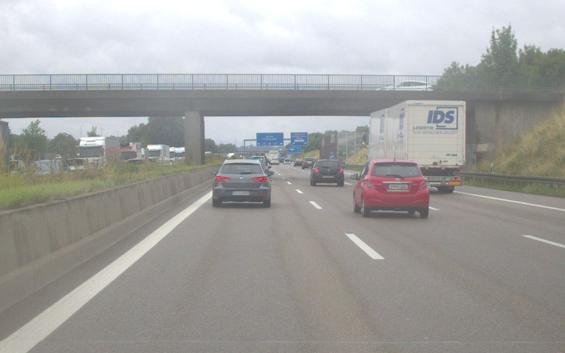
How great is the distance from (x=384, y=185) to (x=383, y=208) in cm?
59

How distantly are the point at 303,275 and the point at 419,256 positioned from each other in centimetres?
379

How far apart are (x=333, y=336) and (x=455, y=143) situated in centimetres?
4090

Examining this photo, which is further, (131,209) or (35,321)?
(131,209)

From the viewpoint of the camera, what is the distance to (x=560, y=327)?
1145 centimetres

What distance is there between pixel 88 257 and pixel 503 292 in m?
5.93

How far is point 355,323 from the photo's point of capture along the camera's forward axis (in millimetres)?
11466

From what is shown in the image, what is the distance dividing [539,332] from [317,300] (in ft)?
10.2

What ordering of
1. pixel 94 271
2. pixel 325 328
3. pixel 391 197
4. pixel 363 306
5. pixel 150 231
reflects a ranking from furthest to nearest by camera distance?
pixel 391 197 > pixel 150 231 > pixel 94 271 > pixel 363 306 > pixel 325 328

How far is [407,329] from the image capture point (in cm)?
1108

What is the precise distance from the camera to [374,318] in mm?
11960

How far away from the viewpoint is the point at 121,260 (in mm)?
18337

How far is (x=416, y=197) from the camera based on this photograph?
29266mm

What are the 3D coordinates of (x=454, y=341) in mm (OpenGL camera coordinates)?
(1473, -1405, -10475)

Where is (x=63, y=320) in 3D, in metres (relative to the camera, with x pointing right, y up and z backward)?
(-2.09, -1.36, -11.66)

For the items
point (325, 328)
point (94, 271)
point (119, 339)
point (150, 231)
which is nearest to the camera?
point (119, 339)

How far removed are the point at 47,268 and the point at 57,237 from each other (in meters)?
1.03

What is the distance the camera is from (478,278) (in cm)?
1587

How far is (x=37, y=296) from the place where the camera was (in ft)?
42.6

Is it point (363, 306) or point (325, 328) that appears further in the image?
point (363, 306)

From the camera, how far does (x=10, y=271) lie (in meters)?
12.2

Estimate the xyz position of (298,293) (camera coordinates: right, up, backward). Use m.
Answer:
(0.19, -1.36, -14.25)
